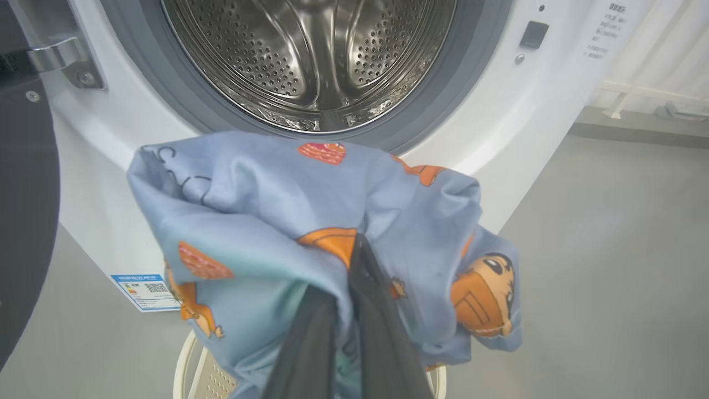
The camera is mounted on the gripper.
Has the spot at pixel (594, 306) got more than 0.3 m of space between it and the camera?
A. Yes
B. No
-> A.
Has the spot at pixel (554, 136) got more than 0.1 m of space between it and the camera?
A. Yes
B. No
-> A.
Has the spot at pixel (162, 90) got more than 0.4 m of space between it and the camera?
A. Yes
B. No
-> B.
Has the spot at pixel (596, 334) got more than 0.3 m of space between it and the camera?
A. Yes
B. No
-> A.
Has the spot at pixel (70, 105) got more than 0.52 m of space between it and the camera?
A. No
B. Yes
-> A.
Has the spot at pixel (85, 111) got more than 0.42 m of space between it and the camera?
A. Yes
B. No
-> B.
